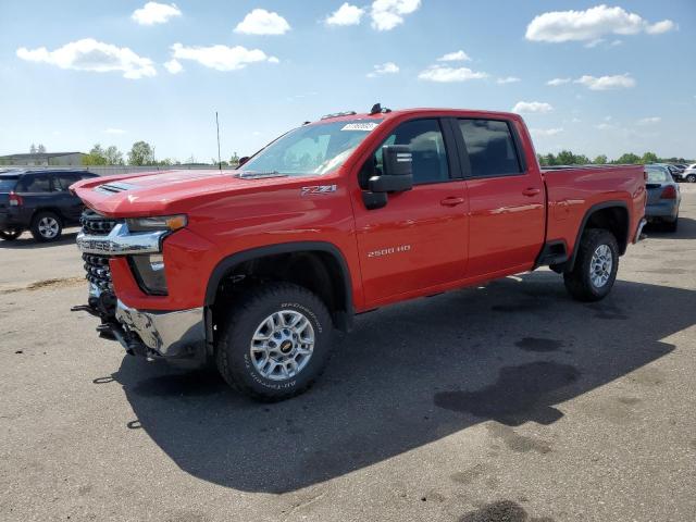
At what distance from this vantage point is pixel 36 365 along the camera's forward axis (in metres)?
4.65

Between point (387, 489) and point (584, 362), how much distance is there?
2411 mm

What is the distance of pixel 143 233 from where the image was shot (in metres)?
3.33

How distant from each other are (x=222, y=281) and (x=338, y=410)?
119 centimetres

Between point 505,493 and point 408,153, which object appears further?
point 408,153

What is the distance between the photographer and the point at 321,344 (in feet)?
12.9

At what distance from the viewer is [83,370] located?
179 inches

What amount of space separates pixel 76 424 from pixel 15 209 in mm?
11638

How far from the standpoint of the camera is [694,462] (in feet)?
9.73

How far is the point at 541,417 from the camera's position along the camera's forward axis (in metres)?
3.54

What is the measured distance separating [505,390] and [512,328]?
158cm

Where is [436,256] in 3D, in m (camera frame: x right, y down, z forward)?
(0.72, -0.04, 4.50)

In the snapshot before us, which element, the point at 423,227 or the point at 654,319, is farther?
the point at 654,319

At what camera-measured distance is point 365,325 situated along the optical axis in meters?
5.68

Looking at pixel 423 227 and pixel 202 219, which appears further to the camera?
pixel 423 227

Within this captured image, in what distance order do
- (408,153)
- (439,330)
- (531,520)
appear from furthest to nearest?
(439,330) > (408,153) > (531,520)

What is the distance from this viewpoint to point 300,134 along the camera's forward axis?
510cm

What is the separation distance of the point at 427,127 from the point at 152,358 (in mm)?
2804

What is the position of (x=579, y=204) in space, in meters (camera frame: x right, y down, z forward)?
(2.39, -0.58, 5.75)

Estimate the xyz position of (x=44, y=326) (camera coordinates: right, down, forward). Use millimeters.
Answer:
(-3155, 683, 5766)

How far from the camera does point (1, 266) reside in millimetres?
9953

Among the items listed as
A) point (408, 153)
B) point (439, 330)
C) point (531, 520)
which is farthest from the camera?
point (439, 330)

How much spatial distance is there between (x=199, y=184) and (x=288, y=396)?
5.19 ft
